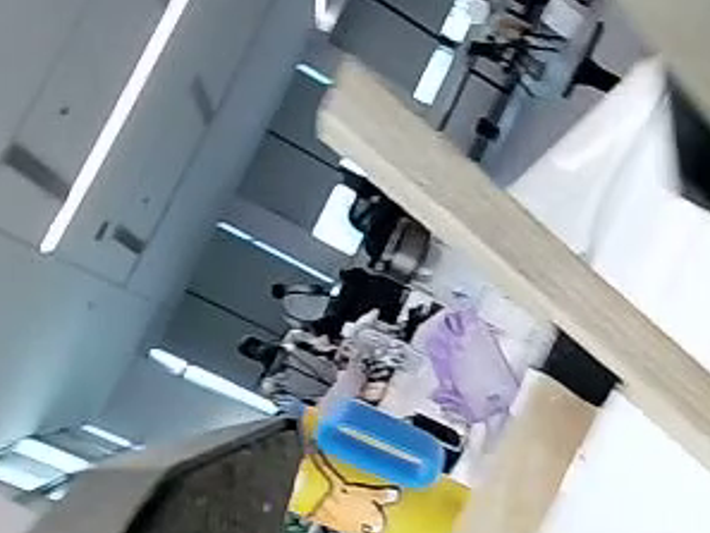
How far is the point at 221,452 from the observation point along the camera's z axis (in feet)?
0.26

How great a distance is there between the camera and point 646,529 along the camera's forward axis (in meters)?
0.32

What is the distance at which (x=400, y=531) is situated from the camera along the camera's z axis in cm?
55.3

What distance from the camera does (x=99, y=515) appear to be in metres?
0.07

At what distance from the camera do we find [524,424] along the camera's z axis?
215 millimetres

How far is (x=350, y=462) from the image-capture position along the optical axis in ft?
1.77
